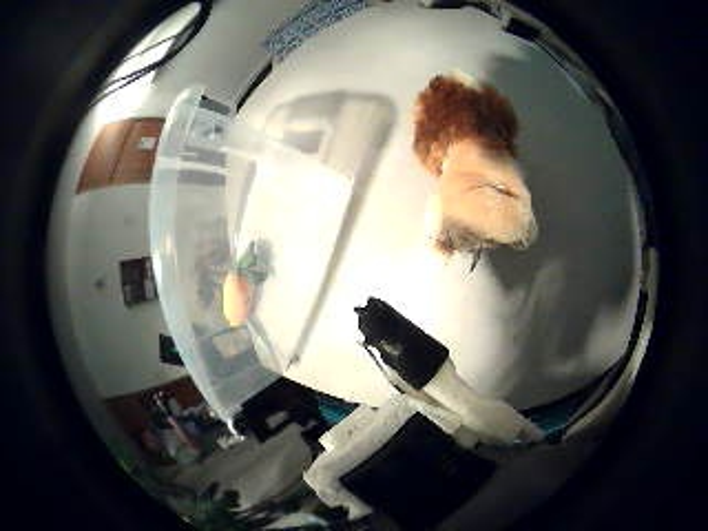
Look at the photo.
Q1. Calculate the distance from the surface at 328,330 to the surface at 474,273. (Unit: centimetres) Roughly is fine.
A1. ~21 cm

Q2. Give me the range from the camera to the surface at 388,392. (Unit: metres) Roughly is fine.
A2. ~0.20 m

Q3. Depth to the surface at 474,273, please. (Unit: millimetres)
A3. ~132 mm

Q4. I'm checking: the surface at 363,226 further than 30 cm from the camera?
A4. no

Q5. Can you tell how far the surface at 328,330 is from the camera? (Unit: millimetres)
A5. ~241 mm

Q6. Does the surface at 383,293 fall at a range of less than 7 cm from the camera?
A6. no

